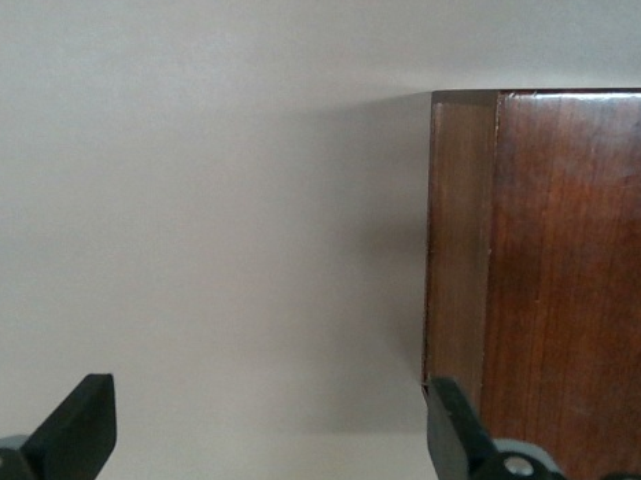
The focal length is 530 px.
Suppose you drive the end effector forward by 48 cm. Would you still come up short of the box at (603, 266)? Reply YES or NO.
NO
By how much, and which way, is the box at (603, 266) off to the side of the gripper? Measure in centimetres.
22.4 cm right
